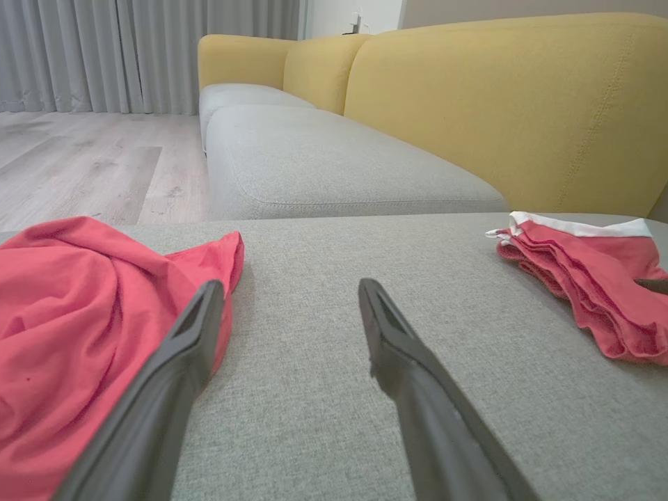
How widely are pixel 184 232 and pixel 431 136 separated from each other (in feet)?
2.795

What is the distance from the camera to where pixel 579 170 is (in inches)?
26.61

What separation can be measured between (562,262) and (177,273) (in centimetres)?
27.4

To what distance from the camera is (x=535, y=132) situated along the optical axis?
2.373 ft

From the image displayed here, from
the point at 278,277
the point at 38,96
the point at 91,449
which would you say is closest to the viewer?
the point at 91,449

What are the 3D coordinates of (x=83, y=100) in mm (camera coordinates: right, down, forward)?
(-2236, -1357, 2791)

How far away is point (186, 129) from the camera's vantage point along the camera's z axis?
8.347ft

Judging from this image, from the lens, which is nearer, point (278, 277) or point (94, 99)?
point (278, 277)

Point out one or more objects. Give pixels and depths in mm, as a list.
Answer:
- yellow backrest (527, 104): 738 mm

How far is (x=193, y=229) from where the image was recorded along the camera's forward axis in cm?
34.6

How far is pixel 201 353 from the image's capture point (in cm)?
7.4

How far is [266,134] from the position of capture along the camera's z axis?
0.833 m

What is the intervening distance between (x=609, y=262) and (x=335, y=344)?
0.708ft

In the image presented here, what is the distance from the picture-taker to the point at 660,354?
211 mm

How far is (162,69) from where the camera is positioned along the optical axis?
2.941m

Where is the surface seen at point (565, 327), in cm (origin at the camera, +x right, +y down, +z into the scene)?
(16.2, 5.4, 25.3)

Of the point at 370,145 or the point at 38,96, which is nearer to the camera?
the point at 370,145

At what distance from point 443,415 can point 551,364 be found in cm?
19.3
